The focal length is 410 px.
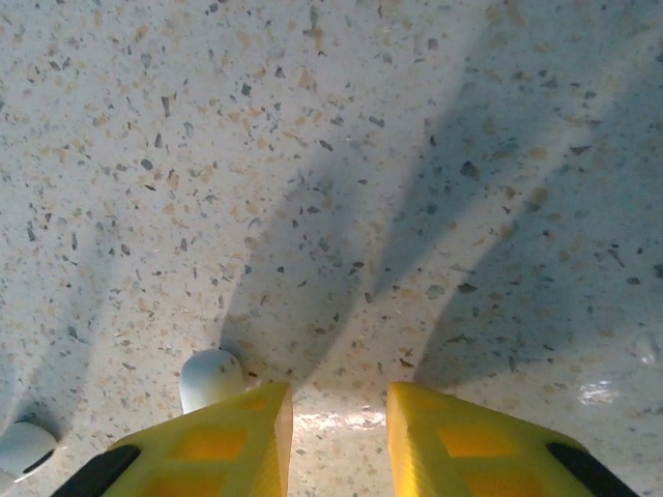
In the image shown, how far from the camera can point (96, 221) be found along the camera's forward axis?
110 mm

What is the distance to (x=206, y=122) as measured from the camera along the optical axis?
95mm

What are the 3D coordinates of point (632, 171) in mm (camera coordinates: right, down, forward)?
(55, -15, 73)

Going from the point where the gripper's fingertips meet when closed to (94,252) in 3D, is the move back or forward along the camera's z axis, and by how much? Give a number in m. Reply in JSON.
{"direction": "forward", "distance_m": 0.020}

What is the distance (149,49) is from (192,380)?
8.0 cm

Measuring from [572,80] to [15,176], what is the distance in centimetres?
14.2

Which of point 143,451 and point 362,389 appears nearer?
point 143,451

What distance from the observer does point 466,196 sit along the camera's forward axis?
8.2 cm

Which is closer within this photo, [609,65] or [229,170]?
[609,65]

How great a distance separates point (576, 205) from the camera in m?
0.077

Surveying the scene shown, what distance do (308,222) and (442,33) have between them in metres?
0.047

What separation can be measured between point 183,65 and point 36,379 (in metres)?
0.110

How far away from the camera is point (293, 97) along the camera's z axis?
0.088 m

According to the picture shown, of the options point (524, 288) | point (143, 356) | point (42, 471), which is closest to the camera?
point (524, 288)

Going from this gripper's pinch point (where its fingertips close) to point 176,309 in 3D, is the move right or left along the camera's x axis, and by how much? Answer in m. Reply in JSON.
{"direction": "left", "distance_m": 0.043}

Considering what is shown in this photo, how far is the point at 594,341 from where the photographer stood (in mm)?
80

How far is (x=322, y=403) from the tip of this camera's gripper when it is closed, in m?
0.010

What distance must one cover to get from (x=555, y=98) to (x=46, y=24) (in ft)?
0.399

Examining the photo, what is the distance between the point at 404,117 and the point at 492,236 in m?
0.030

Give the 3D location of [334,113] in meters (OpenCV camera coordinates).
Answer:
(0.000, -0.030, 0.086)

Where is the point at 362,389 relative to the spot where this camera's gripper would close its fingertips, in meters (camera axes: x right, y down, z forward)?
(0.006, -0.002, 0.004)

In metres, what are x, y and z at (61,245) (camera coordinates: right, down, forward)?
(-0.078, -0.002, 0.116)

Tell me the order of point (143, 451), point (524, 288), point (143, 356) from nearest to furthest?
point (143, 451) < point (524, 288) < point (143, 356)

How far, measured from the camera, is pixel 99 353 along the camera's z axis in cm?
12.0

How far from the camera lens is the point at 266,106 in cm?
9.0

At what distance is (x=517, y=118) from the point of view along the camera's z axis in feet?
0.252
